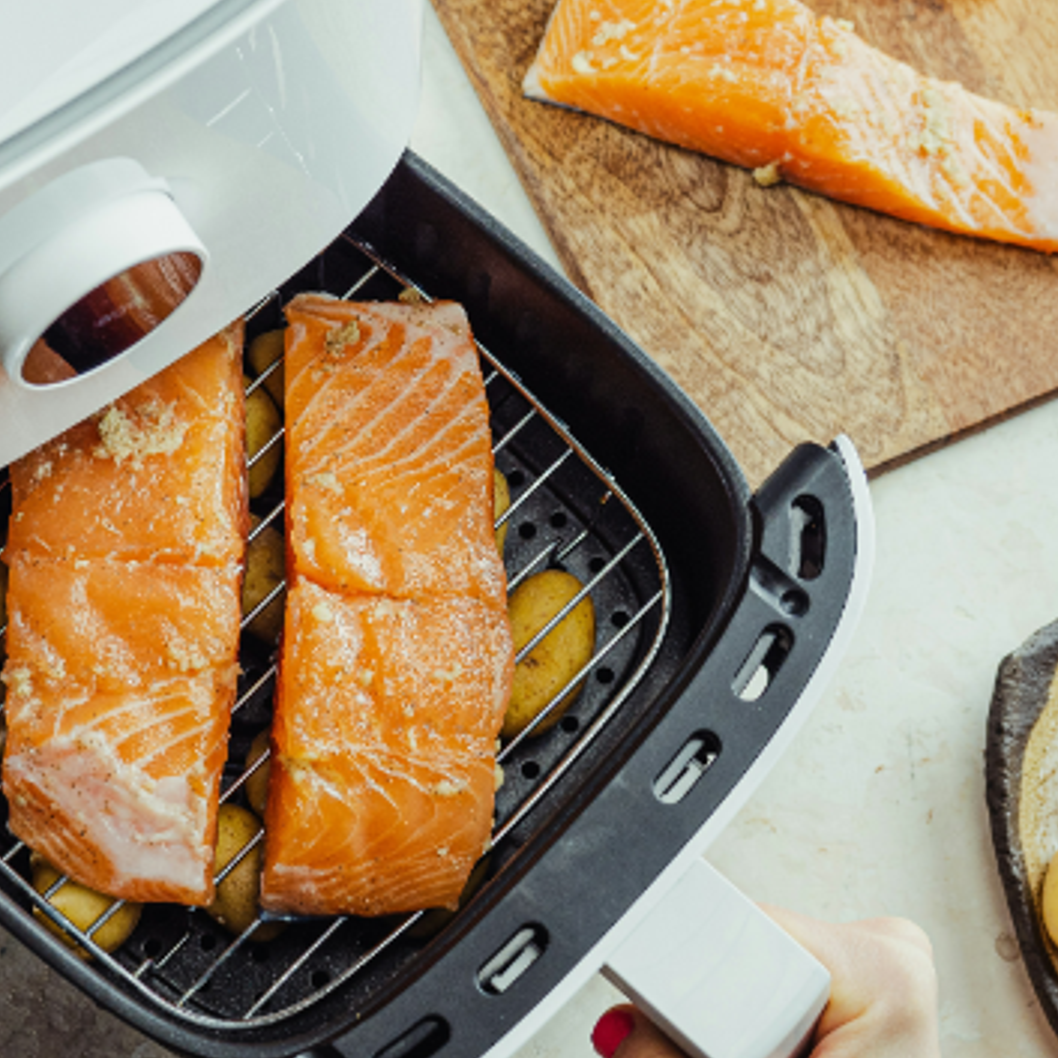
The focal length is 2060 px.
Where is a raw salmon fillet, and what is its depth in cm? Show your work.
Location: (385, 615)
Edges: (379, 915), (391, 304)
Size in the image = sqrt((391 - 379)^2 + (915 - 304)^2) = 611 px
Real size: about 15.0 cm
Distance from the camera = focal length * real size / size in the image = 2060 * 15.0 / 611 = 50.6 cm
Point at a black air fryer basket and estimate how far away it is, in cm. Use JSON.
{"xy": [570, 780], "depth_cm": 51.9}
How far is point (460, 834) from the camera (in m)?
0.498
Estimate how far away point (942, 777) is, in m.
0.647
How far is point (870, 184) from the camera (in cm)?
64.8
